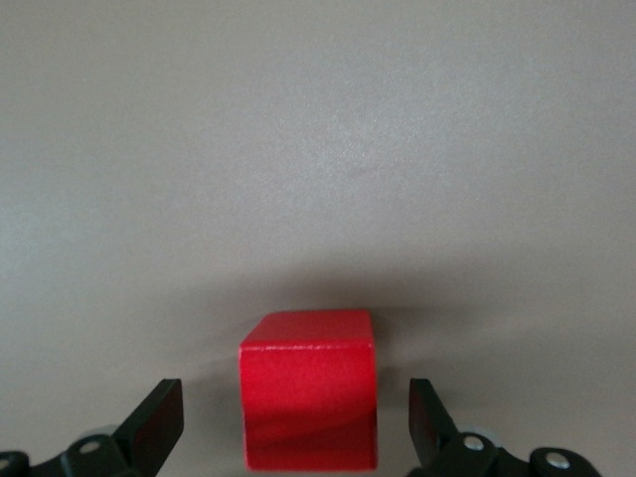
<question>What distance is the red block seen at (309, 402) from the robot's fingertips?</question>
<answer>4.3 centimetres</answer>
